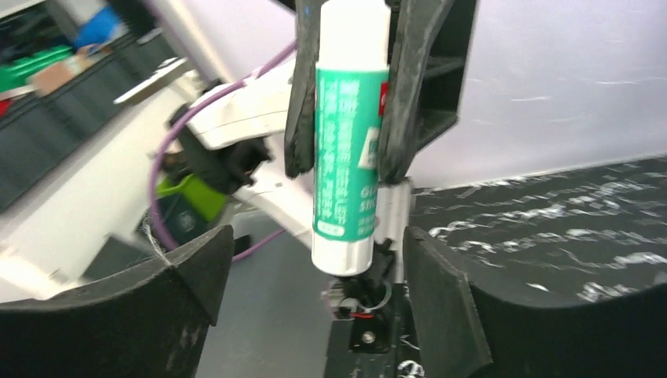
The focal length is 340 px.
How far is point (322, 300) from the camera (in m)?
0.670
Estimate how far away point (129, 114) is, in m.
2.337
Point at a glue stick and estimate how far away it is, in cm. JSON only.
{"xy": [353, 67], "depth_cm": 8.3}
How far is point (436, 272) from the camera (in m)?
0.102
